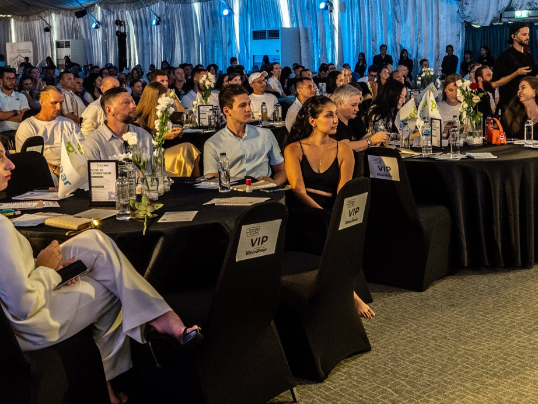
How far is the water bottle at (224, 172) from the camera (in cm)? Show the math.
Edges: (222, 151), (224, 193)
Real size ≈ 23.6 cm
Apparent size = √((224 − 222)² + (193 − 151)²) = 42 px
Focal length ≈ 800 px
Distance from the camera = focal length × real size ÷ apparent size = 800 × 23.6 ÷ 42 = 449.5 cm
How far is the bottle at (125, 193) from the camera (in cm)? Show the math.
Edges: (125, 161), (124, 219)
Real size ≈ 29.3 cm
Apparent size = √((125 − 124)² + (219 − 161)²) = 58 px
Distance from the camera = focal length × real size ÷ apparent size = 800 × 29.3 ÷ 58 = 404.1 cm
